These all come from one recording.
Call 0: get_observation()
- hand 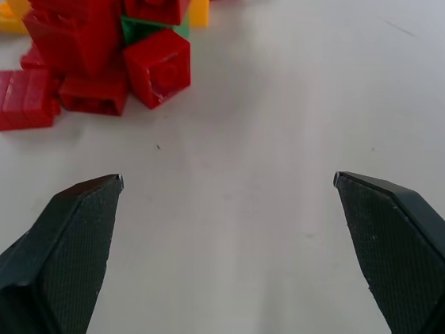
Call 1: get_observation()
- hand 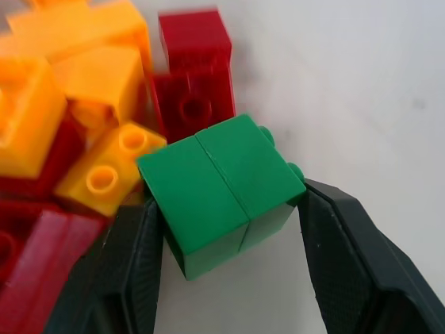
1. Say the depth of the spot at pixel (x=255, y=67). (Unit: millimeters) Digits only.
160
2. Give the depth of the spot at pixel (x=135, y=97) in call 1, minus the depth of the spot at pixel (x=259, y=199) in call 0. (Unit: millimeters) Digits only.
-40
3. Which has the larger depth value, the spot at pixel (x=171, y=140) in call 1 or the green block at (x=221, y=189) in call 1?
spot at pixel (x=171, y=140) in call 1
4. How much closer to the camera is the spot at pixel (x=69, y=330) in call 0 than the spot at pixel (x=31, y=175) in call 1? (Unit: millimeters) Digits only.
31
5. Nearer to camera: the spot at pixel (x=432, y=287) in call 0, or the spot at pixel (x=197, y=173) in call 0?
spot at pixel (x=432, y=287) in call 0
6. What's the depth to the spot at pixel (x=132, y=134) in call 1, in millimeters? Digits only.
108
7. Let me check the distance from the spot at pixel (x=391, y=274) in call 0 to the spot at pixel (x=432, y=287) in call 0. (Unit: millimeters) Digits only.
12
